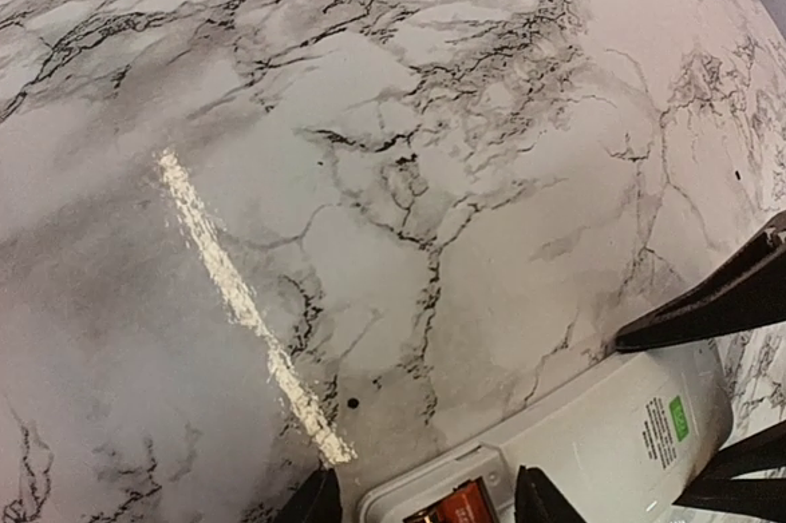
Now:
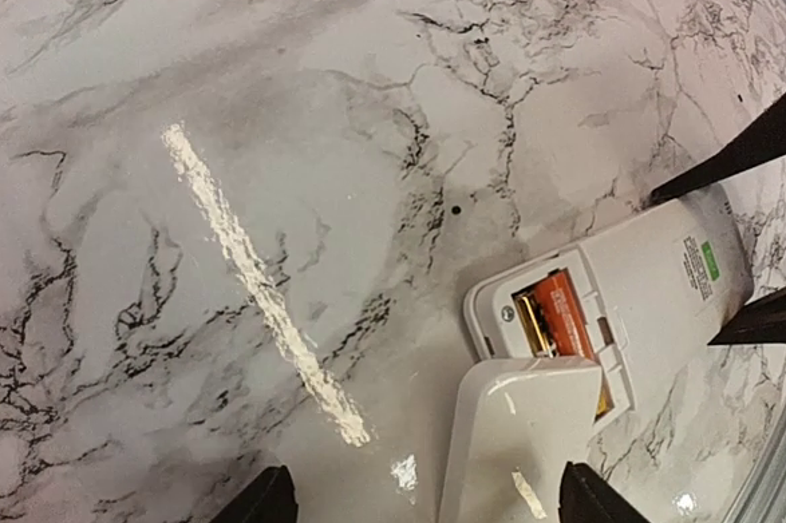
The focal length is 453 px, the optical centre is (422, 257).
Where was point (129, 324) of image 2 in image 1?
[14, 519]
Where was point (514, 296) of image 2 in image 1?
[407, 520]
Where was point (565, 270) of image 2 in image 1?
[479, 480]
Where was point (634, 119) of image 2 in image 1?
[604, 237]
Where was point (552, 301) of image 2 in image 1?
[457, 519]
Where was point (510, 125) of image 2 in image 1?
[434, 277]
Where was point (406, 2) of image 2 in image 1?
[310, 113]
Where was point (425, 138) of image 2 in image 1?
[317, 312]
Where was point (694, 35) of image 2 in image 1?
[688, 104]
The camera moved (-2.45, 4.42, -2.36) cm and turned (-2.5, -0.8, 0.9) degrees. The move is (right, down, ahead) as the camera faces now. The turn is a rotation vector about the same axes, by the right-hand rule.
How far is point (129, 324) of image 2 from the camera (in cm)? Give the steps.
In image 1: (14, 519)
Lens distortion: too large to triangulate
Depth ≈ 9.1 cm
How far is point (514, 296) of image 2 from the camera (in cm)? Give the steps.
In image 1: (407, 520)
Lens distortion: too large to triangulate
Depth ≈ 11.4 cm
